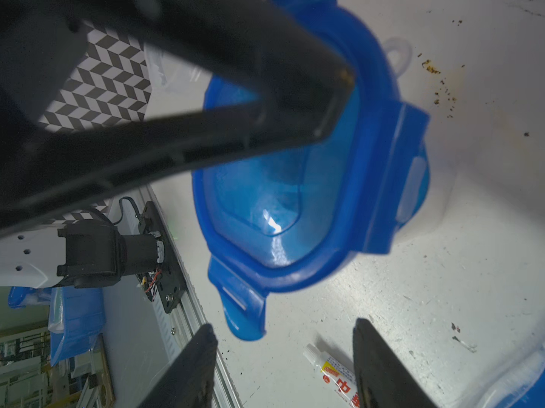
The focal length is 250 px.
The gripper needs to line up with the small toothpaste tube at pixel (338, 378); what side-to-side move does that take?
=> 5.5 centimeters right
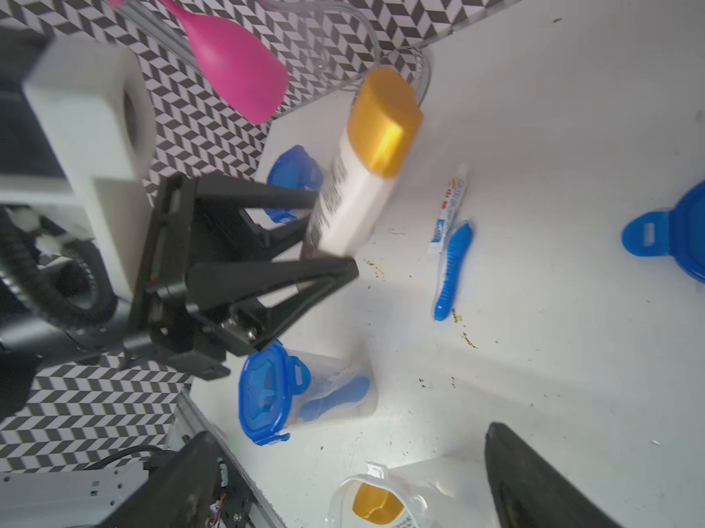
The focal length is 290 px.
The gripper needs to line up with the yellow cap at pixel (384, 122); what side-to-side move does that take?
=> 1.6 centimeters right
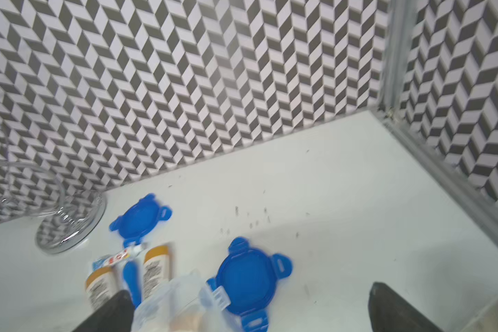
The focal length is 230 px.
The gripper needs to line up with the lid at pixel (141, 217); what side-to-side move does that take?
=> 18.8 centimeters left
